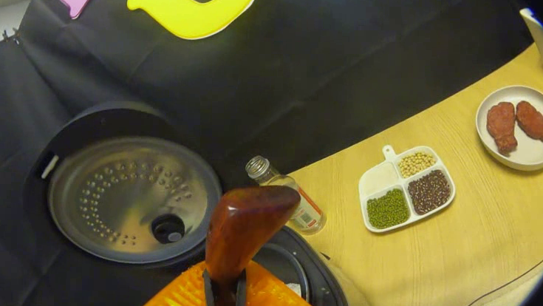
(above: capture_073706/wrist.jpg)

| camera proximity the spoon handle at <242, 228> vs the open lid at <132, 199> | The spoon handle. |
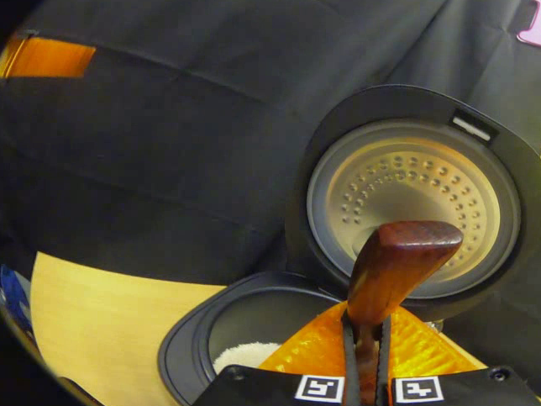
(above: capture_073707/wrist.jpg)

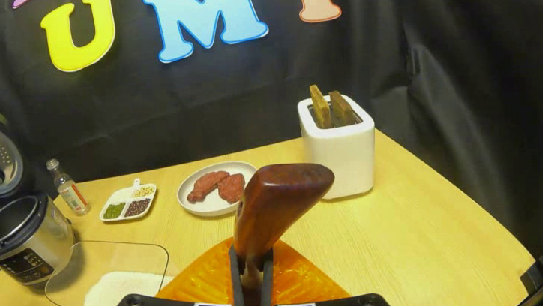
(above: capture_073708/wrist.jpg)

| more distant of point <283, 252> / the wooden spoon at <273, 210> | Point <283, 252>. |
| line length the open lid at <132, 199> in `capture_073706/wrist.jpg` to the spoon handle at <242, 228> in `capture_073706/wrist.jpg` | 23.8 cm. |
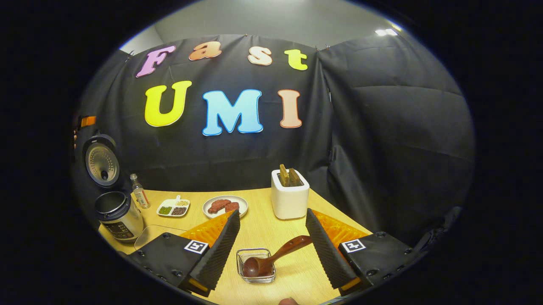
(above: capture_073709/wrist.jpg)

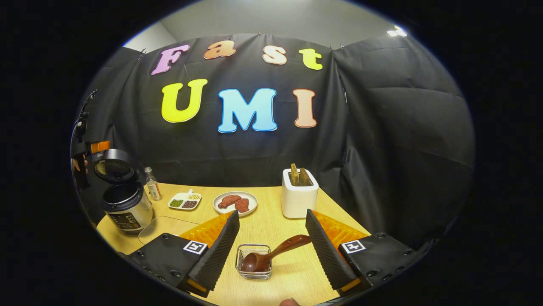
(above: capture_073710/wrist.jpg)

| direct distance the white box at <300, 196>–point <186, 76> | 112.9 cm. |
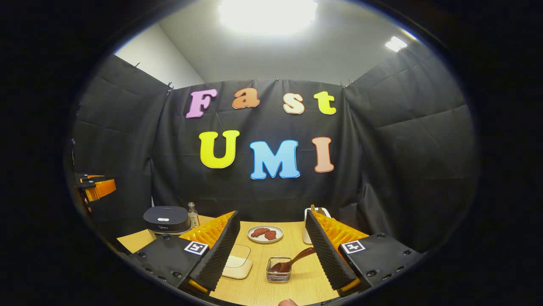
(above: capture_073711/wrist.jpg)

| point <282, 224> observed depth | 82.9 cm. |
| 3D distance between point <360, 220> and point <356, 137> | 88.5 cm. |
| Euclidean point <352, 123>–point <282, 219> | 119.0 cm. |
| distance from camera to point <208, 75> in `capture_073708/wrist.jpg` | 76.1 cm. |
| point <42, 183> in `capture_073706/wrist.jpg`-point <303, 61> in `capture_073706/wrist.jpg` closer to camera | Point <42, 183> in `capture_073706/wrist.jpg`. |
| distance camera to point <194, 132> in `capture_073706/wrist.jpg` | 74.9 cm. |
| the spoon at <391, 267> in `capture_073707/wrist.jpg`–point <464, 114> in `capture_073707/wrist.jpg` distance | 17.2 cm. |
